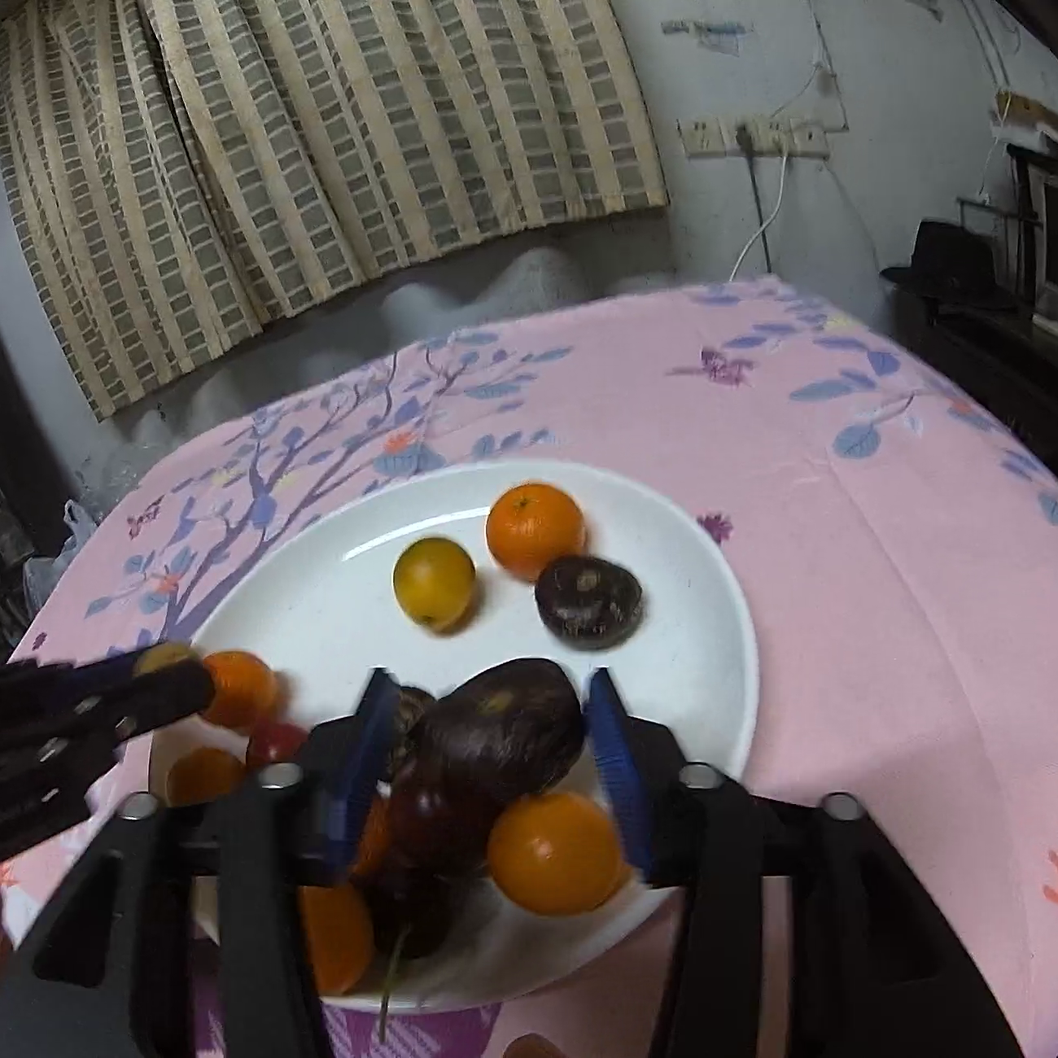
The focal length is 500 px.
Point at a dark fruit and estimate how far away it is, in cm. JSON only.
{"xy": [592, 601], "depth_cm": 18.7}
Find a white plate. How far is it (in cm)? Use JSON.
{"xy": [316, 608], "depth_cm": 26.3}
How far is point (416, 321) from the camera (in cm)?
94.7
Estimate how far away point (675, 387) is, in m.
0.341
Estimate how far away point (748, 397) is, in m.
0.300
